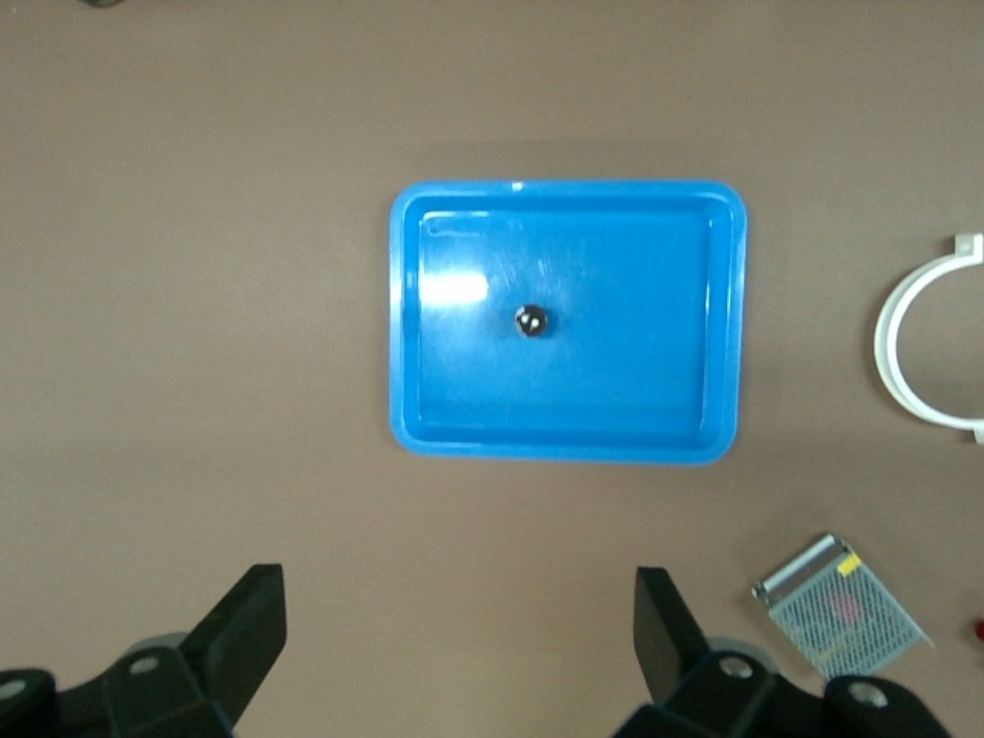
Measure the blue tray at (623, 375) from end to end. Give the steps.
True span ≈ 33.4 cm
Endpoints: (391, 320), (742, 323)
Apparent span = sqrt((742 - 391)^2 + (323 - 320)^2) = 351 px
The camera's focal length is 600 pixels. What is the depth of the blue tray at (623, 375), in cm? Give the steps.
Distance = focal length * true span / apparent span = 600 * 33.4 / 351 = 57.1 cm
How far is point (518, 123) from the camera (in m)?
0.581
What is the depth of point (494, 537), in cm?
62.0
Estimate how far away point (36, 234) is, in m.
0.628
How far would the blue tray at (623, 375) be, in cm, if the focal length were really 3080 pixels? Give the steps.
Distance = focal length * true span / apparent span = 3080 * 33.4 / 351 = 293.1 cm
